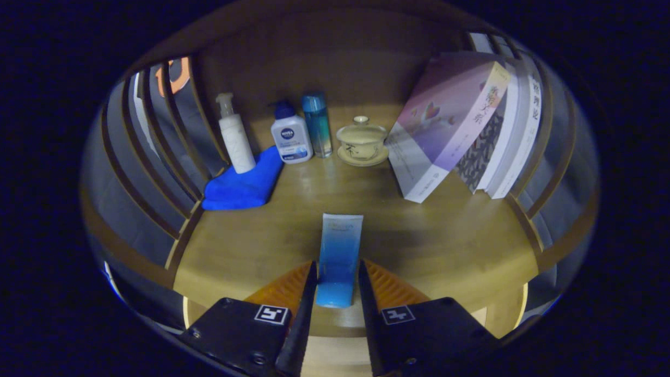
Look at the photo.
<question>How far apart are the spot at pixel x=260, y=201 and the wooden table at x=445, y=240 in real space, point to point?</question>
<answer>In the real scene, the spot at pixel x=260, y=201 and the wooden table at x=445, y=240 are separated by 25.0 centimeters, point to point.</answer>
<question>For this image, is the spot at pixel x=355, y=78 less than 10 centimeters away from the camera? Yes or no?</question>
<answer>no</answer>
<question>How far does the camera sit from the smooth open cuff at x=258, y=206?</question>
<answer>I don't see any smooth open cuff in this image.</answer>
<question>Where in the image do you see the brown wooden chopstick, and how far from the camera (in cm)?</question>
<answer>I don't see any brown wooden chopstick in this image.</answer>
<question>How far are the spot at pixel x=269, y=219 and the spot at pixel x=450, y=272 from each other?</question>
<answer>The 3D distance between the spot at pixel x=269, y=219 and the spot at pixel x=450, y=272 comes to 23.1 centimeters.</answer>
